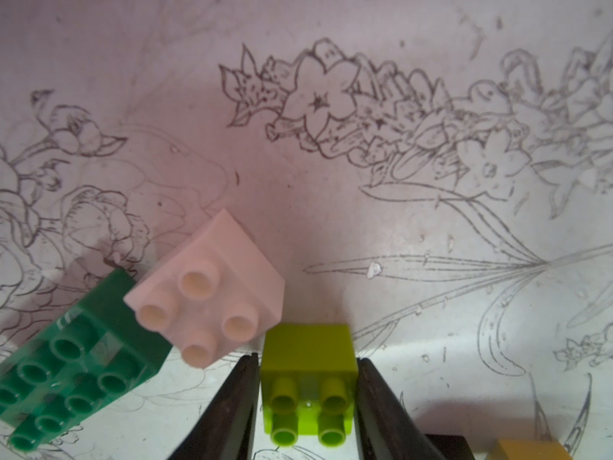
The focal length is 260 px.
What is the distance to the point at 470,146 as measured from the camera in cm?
7.4

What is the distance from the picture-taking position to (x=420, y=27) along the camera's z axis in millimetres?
64

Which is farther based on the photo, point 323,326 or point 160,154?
point 323,326

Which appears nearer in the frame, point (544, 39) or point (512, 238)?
point (544, 39)

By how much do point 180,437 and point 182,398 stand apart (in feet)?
0.088

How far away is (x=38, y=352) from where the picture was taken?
0.250 ft

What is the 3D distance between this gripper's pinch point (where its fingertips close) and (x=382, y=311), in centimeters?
3.5

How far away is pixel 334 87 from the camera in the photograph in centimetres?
6.9

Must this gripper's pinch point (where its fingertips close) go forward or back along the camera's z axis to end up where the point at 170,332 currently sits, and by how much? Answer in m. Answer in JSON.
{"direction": "back", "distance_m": 0.020}

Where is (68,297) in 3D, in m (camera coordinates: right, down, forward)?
(-0.087, 0.023, 0.095)

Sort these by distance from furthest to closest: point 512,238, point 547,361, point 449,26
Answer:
point 547,361, point 512,238, point 449,26

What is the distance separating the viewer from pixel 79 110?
0.071 metres

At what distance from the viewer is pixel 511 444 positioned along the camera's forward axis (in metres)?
0.125

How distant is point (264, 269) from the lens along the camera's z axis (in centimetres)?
8.2

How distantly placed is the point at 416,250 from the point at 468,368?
0.061 metres

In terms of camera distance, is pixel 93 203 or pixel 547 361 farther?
pixel 547 361

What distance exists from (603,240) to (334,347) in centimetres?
9.6

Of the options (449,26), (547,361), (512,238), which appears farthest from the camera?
(547,361)

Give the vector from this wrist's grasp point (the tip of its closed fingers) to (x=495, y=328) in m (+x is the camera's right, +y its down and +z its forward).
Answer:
(0.073, -0.013, 0.004)

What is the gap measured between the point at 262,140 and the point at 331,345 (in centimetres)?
6.7

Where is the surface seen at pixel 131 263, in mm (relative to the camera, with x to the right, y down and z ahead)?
(-60, 11, 90)

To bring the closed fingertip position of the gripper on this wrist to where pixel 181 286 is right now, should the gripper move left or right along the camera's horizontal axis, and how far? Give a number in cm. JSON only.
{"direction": "left", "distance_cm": 3.2}

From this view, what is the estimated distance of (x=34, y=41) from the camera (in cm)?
6.5

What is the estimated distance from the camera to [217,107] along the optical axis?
71 mm

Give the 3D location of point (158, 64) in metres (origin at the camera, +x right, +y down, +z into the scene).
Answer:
(-0.039, -0.040, 0.067)

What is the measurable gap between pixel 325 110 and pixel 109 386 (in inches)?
3.95

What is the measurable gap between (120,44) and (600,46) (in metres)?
0.123
